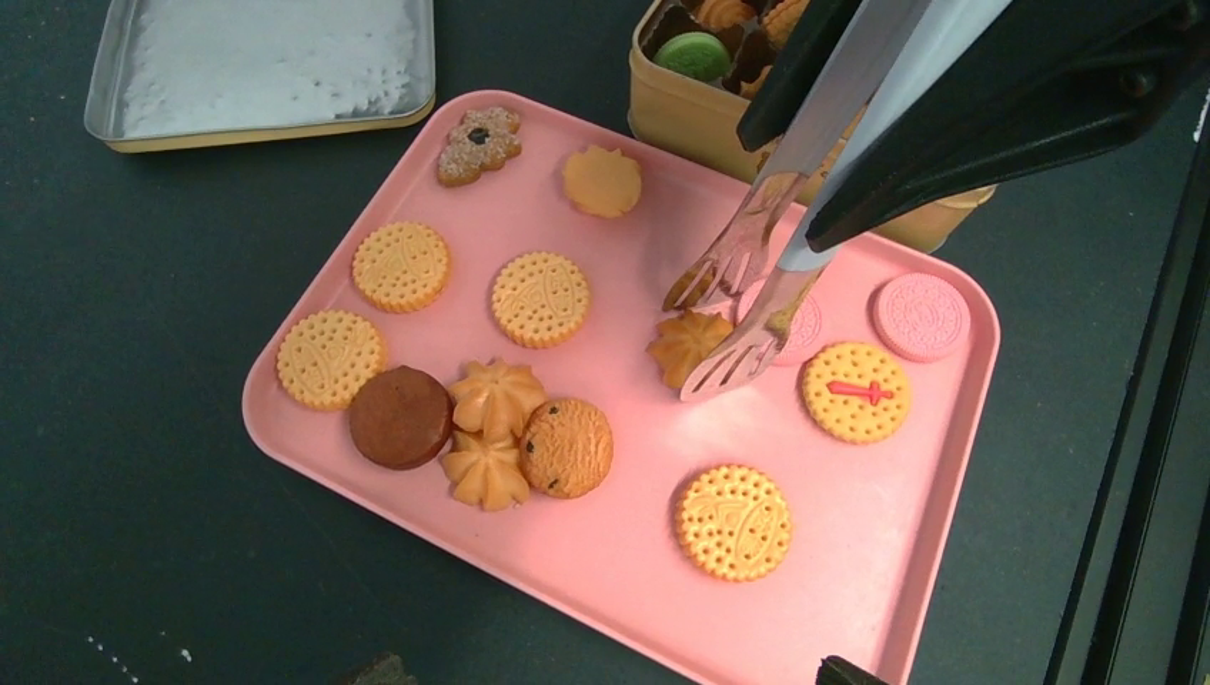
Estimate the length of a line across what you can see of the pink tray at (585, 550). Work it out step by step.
True span ~ 30.6 cm
Edges: (320, 273), (950, 522)
Apparent span = sqrt((950 - 320)**2 + (522 - 273)**2) = 677 px
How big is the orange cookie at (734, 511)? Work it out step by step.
True span ~ 4.6 cm
Edges: (734, 465), (734, 581)
Apparent span = 581 - 465 = 116 px
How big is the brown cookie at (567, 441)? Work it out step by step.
True span ~ 4.2 cm
Edges: (567, 398), (567, 498)
Apparent span = 498 - 398 = 100 px
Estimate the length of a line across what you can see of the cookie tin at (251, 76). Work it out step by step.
True span ~ 18.9 cm
Edges: (92, 76), (434, 76)
Apparent span = 434 - 92 = 342 px
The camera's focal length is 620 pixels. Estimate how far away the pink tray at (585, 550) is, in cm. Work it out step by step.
Distance = focal length * true span / apparent span = 620 * 30.6 / 677 = 28.0 cm
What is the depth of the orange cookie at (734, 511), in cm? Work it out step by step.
Distance = focal length * true span / apparent span = 620 * 4.6 / 116 = 24.6 cm
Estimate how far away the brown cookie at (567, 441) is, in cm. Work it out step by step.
Distance = focal length * true span / apparent span = 620 * 4.2 / 100 = 26.0 cm
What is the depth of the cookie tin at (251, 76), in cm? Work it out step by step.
Distance = focal length * true span / apparent span = 620 * 18.9 / 342 = 34.3 cm
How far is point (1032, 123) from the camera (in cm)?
13.1
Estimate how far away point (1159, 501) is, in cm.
27.2
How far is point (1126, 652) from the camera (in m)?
0.25
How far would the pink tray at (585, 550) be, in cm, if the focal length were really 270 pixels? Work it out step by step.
Distance = focal length * true span / apparent span = 270 * 30.6 / 677 = 12.2 cm
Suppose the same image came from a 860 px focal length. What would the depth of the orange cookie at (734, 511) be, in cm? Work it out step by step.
Distance = focal length * true span / apparent span = 860 * 4.6 / 116 = 34.1 cm
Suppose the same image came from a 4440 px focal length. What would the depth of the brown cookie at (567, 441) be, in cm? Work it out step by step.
Distance = focal length * true span / apparent span = 4440 * 4.2 / 100 = 186.5 cm
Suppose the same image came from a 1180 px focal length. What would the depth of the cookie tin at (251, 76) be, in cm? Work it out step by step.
Distance = focal length * true span / apparent span = 1180 * 18.9 / 342 = 65.2 cm
